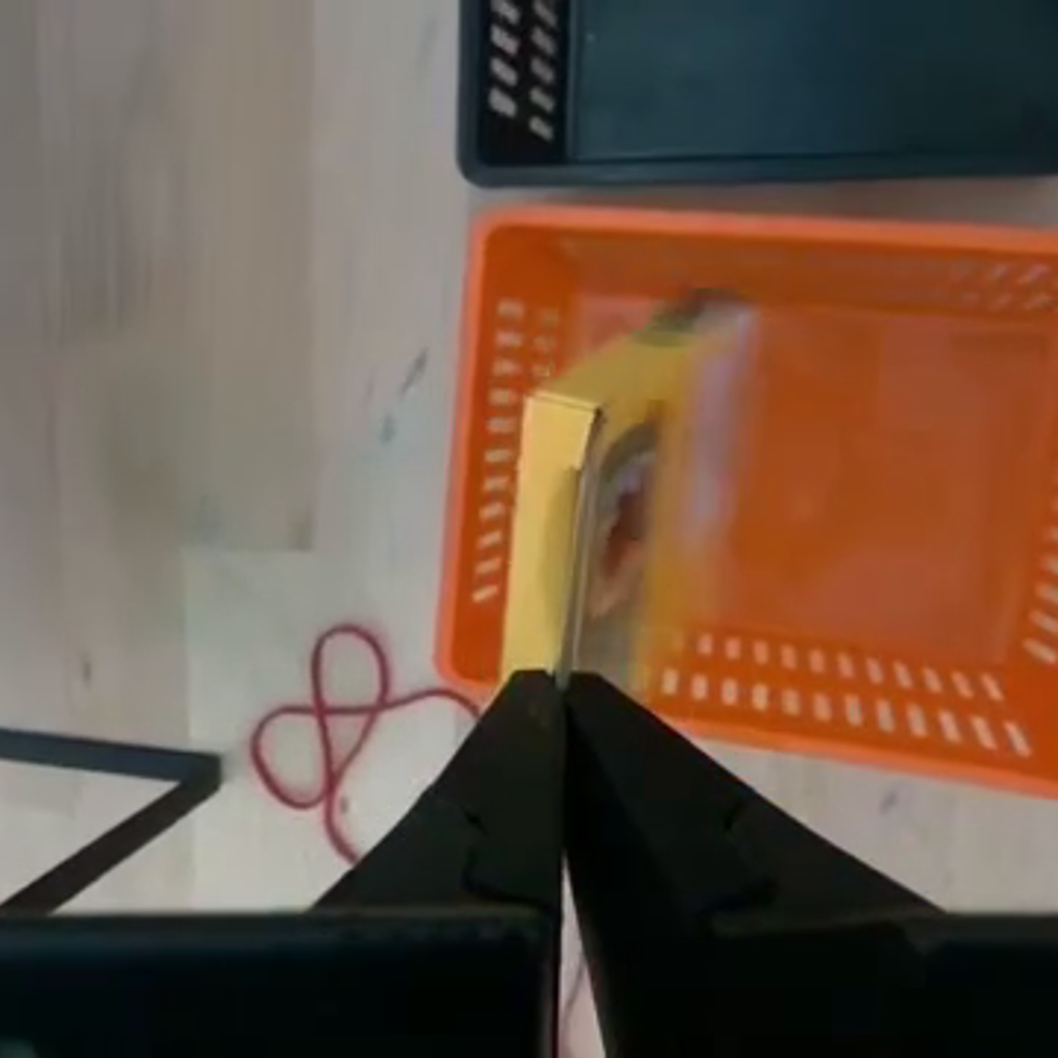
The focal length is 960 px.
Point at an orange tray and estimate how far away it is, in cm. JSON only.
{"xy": [988, 392], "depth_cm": 23.5}
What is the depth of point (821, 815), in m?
0.27
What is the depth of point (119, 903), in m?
0.34
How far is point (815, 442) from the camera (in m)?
0.25
